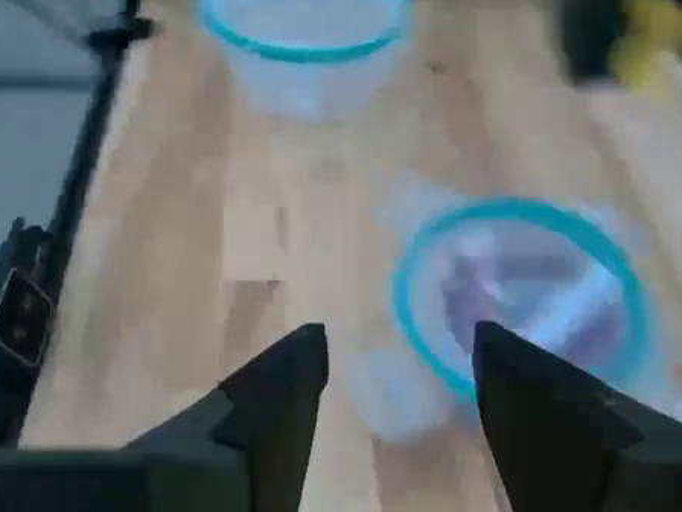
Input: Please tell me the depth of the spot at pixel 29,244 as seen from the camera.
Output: That's 29.2 cm.
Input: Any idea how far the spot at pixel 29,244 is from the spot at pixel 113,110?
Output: roughly 16.1 cm
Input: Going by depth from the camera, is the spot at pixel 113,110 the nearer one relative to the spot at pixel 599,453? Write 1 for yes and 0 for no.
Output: 0
